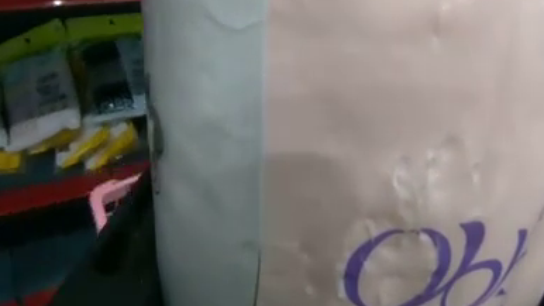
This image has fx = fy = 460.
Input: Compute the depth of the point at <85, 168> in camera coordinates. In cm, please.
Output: 83.0 centimeters
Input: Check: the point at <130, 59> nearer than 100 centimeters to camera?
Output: yep
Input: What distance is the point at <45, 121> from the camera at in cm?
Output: 79.2 centimeters
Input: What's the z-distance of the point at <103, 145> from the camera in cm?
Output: 82.6 centimeters
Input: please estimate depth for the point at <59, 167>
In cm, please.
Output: 81.8 centimeters
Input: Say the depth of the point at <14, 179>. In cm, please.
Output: 79.5 centimeters
